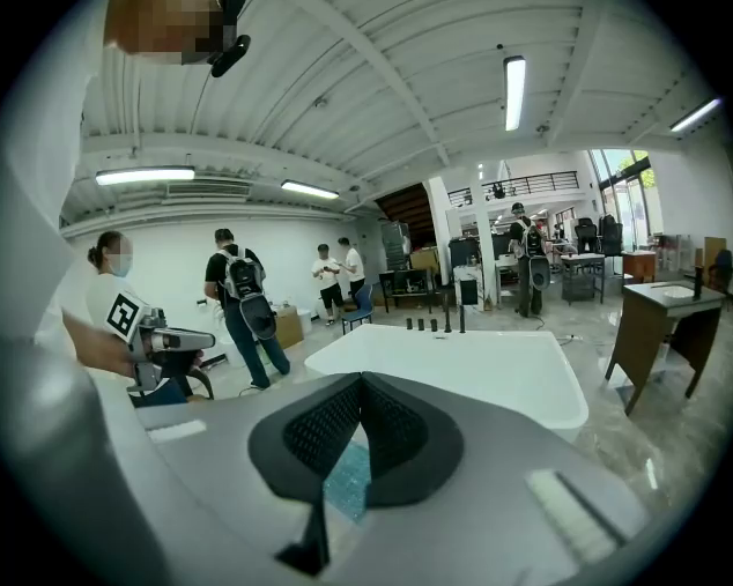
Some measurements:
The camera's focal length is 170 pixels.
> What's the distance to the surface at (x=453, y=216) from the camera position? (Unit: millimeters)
About 4272 millimeters.
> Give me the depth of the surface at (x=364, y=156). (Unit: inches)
About 93.5 inches.
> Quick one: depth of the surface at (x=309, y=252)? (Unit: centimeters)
About 413.5 centimeters.
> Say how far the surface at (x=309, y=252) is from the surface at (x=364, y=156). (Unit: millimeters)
About 2538 millimeters.
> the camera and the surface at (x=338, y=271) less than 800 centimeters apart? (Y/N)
Y.
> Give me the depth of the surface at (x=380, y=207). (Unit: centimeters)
About 431.2 centimeters.
